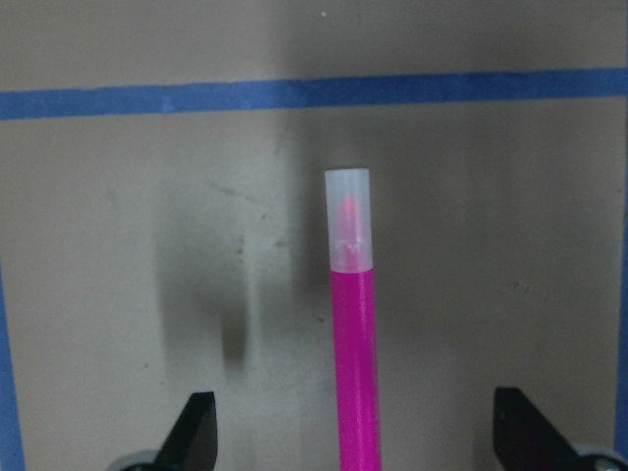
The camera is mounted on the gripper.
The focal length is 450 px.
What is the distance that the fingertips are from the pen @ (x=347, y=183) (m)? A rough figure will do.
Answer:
Roughly 0.08 metres.
